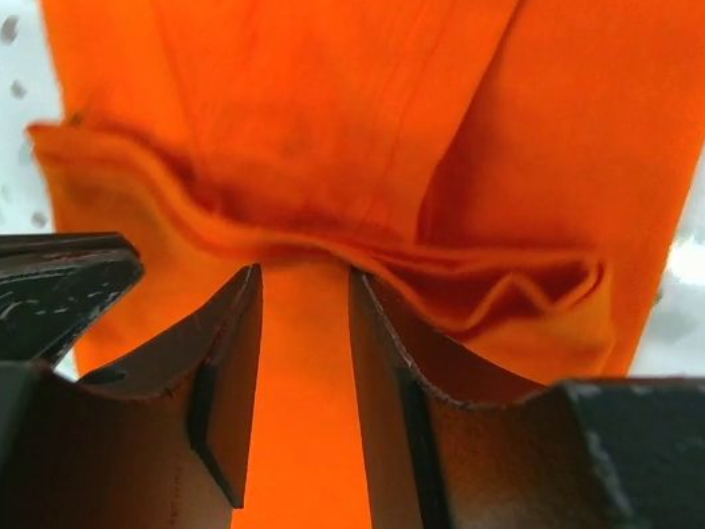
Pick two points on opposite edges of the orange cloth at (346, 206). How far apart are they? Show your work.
Real size ≈ 21.7 cm
Edge pixels: (54, 206), (680, 206)
Size in pixels = 680 − 54 = 626 px
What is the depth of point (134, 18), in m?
0.177
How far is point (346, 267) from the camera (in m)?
0.159
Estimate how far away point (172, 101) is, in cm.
17.6
